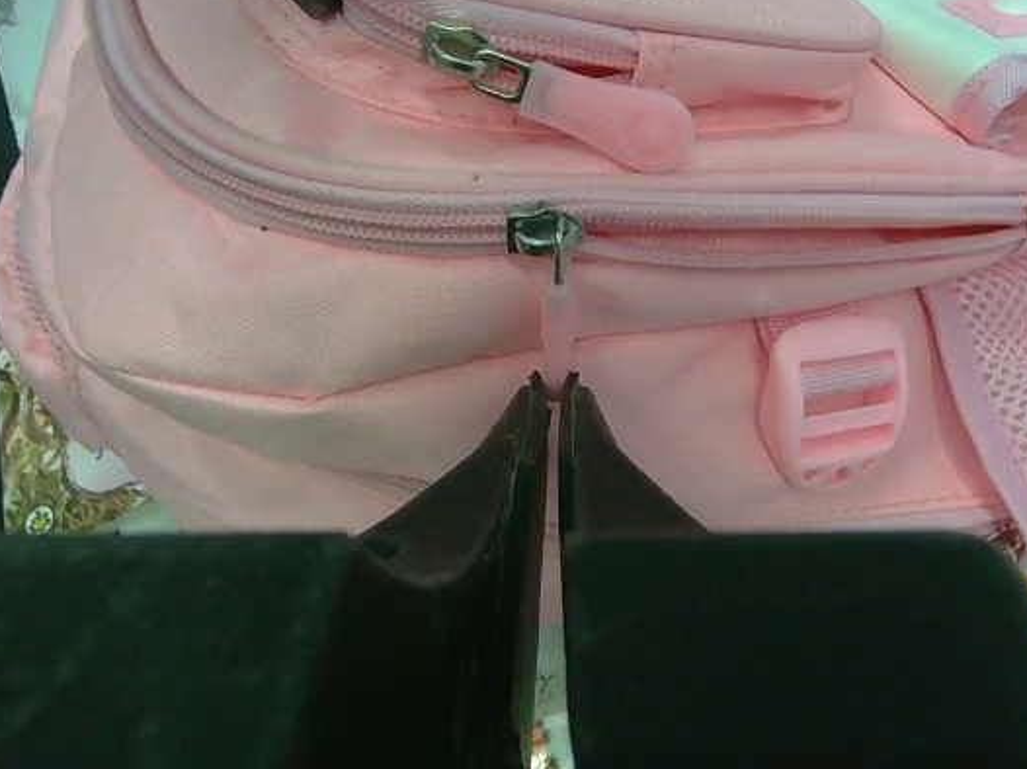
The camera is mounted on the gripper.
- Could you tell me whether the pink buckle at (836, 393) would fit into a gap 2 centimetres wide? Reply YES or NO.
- NO
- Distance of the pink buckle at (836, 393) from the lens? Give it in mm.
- About 164 millimetres.
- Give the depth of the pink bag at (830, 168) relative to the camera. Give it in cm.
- Estimated at 15.2 centimetres.
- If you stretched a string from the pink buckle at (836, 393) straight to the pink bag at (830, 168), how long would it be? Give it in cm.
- The distance is about 4.8 centimetres.
